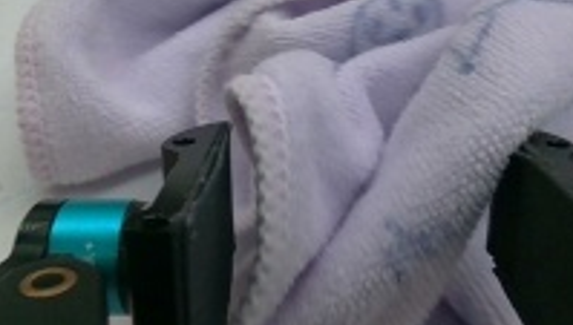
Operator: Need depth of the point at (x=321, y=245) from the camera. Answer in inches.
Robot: 3.7 in.
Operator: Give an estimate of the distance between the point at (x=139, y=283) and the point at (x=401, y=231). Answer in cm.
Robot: Straight line: 3.8 cm.
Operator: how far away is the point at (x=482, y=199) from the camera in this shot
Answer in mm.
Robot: I'd say 93 mm.
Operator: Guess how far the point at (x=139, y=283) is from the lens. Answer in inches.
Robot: 2.9 in from the camera.
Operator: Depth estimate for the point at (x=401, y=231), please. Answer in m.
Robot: Its depth is about 0.091 m.
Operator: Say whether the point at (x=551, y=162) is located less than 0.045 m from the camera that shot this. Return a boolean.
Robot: false
